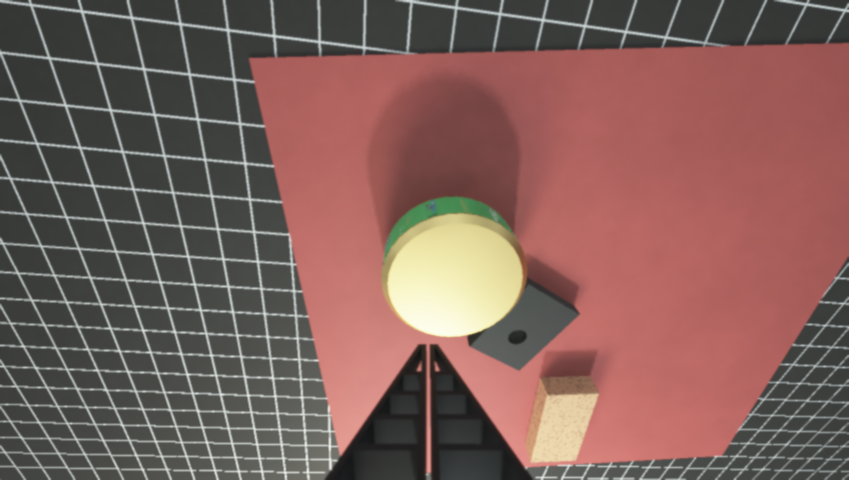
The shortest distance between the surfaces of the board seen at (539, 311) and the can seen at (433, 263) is 1.1 centimetres.
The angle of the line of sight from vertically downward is 27°.
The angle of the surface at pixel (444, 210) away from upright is 1°.
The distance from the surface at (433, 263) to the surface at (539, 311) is 9.8 centimetres.
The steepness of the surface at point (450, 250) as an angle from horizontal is 0°.
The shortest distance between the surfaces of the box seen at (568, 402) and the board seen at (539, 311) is 2.9 centimetres.
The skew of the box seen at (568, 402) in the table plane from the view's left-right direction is 90°.
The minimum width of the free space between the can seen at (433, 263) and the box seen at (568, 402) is 10.1 centimetres.
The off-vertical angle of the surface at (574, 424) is 90°.
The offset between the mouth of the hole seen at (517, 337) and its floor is 0.5 centimetres.
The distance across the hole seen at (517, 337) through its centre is 1.4 centimetres.
